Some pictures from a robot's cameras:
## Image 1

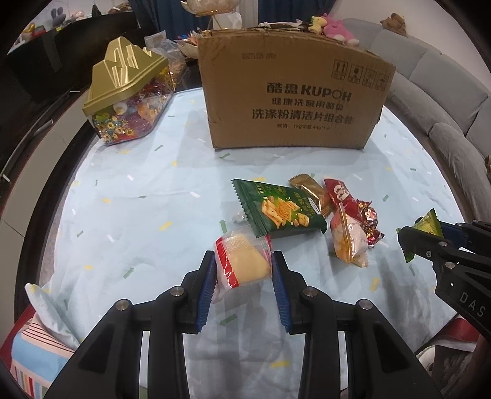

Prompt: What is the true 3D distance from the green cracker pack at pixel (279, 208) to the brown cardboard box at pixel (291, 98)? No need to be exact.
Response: That's roughly 131 millimetres.

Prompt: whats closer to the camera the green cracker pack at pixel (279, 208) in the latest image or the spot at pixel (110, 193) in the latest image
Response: I'd say the green cracker pack at pixel (279, 208) in the latest image.

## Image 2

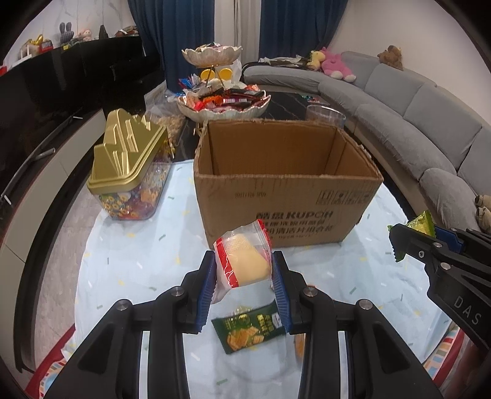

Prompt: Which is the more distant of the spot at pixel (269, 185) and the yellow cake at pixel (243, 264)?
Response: The spot at pixel (269, 185), it's more distant.

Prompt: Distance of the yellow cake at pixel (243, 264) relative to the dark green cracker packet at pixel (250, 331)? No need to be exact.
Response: The distance is about 153 millimetres.

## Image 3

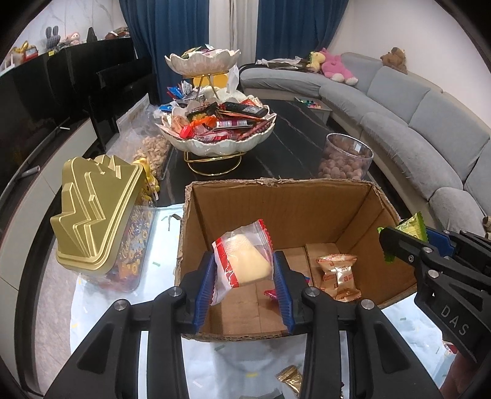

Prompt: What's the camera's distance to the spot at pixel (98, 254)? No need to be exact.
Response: Somewhere near 179 millimetres.

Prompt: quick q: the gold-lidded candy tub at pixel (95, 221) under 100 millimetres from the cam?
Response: No

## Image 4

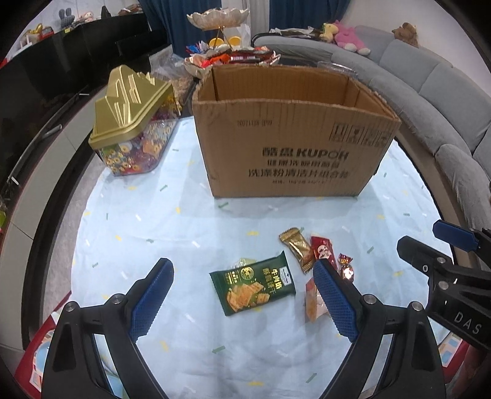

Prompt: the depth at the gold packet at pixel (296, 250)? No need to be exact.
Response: It's about 220 millimetres away.

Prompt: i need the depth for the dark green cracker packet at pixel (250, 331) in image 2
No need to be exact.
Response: That's 201 millimetres.

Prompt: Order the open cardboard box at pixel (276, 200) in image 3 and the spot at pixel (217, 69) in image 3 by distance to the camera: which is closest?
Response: The open cardboard box at pixel (276, 200) in image 3, I think.

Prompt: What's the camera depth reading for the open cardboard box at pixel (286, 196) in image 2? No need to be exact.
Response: Its depth is about 204 millimetres.

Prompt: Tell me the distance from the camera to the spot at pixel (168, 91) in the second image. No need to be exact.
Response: Looks like 530 millimetres.

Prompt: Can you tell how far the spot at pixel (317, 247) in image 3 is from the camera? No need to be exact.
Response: That's 298 millimetres.

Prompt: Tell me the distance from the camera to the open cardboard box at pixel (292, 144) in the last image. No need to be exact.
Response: Its depth is about 186 millimetres.

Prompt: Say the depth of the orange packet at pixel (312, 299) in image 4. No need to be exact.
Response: Looks like 163 millimetres.

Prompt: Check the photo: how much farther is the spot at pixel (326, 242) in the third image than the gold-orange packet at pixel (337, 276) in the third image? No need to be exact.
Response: Roughly 79 millimetres farther from the camera.

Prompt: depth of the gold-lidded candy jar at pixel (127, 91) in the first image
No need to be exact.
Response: 203 millimetres or so.

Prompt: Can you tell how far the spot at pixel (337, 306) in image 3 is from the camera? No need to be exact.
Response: I'd estimate 70 millimetres.

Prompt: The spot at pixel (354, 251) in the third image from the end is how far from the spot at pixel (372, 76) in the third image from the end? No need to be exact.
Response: Roughly 2178 millimetres in a straight line.

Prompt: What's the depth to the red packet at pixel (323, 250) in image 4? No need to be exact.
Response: Roughly 204 millimetres from the viewpoint.

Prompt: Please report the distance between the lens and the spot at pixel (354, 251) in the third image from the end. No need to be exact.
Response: It's 289 millimetres away.

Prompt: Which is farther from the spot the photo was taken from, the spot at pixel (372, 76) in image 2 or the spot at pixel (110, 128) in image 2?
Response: The more distant is the spot at pixel (372, 76) in image 2.

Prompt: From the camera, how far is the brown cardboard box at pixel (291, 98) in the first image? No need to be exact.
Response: The brown cardboard box at pixel (291, 98) in the first image sits about 180 millimetres away.

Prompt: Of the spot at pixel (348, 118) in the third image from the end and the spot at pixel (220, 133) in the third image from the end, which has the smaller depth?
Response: I'd say the spot at pixel (220, 133) in the third image from the end.

